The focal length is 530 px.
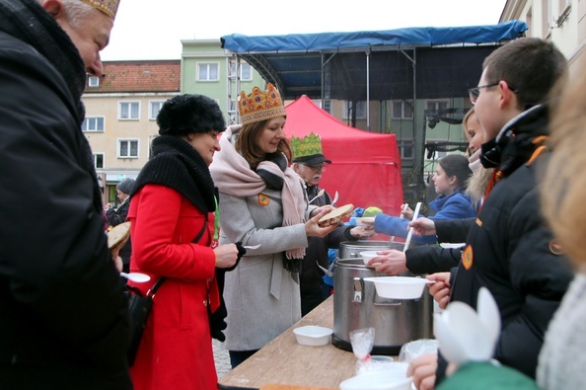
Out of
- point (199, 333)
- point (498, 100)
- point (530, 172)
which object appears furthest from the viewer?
point (199, 333)

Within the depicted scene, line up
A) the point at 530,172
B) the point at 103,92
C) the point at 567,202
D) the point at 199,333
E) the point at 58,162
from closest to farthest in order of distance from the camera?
the point at 567,202 < the point at 58,162 < the point at 530,172 < the point at 199,333 < the point at 103,92

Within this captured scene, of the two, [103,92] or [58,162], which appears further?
[103,92]

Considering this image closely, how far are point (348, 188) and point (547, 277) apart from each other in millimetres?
7000

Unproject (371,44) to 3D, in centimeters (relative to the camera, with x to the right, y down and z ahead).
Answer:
(169, -323, 1137)

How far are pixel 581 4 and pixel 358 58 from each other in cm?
482

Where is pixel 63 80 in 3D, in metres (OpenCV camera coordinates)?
(-0.53, -0.27, 1.22)

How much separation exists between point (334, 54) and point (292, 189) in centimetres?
935

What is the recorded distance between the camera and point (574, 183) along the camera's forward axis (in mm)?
582

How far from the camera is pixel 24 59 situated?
1.09 meters

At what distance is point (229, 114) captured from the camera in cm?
1281

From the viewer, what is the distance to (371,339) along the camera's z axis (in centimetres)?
225

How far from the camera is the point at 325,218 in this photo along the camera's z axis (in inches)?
120

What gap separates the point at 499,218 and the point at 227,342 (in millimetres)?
2060

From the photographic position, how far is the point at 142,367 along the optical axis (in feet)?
8.02

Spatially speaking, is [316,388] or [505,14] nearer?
[316,388]

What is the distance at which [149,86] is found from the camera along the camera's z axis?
38.5 m

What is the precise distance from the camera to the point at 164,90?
1505 inches

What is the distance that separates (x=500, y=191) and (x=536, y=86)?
0.44m

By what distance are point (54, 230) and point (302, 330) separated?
72.2 inches

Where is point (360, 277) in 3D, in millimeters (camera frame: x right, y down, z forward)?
(295, 362, 2324)

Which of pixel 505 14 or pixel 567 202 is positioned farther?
pixel 505 14

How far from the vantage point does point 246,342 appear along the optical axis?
295cm
